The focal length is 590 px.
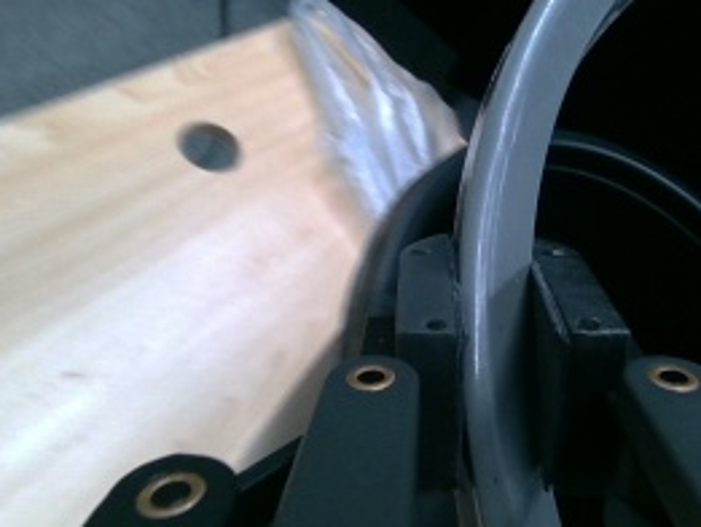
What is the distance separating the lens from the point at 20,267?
39.7 centimetres

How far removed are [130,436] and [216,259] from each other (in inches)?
5.38

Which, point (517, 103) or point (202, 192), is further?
point (202, 192)

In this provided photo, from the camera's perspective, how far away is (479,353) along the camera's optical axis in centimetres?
8.5

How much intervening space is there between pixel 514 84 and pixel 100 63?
54.33 inches

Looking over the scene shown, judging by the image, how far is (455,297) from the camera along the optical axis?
84 millimetres

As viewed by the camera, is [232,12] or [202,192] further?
[232,12]

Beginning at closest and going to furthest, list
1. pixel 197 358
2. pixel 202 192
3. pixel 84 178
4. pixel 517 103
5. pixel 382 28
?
1. pixel 517 103
2. pixel 197 358
3. pixel 84 178
4. pixel 202 192
5. pixel 382 28

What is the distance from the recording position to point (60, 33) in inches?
51.11

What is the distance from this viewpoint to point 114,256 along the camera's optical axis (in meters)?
0.42

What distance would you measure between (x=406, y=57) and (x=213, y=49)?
103.4 centimetres

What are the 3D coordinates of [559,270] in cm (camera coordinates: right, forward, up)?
(3.2, 8.6, -0.1)

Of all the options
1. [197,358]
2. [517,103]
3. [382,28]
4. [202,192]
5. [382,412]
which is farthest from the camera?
[382,28]

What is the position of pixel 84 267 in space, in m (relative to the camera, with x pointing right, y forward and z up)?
(-0.173, 0.412, -0.003)

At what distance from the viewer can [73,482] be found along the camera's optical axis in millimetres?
352

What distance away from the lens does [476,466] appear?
0.264ft

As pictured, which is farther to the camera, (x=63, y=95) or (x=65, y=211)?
(x=63, y=95)

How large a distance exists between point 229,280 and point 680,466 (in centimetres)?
41.1

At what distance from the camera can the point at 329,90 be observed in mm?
577

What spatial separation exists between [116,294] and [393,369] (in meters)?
0.37

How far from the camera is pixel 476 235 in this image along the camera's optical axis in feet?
0.29

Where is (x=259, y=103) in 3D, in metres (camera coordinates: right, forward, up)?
(-0.080, 0.540, 0.144)

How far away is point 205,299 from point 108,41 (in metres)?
1.11
